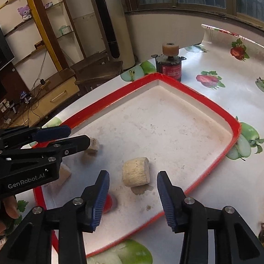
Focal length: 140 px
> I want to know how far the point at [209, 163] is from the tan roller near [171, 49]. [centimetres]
21.6 cm
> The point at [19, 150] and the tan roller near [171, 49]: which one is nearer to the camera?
the point at [19, 150]
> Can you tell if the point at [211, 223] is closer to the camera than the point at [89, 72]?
yes
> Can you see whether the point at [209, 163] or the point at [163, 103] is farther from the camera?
the point at [163, 103]
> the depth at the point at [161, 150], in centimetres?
19.7 cm
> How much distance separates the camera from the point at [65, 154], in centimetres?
12.8 cm
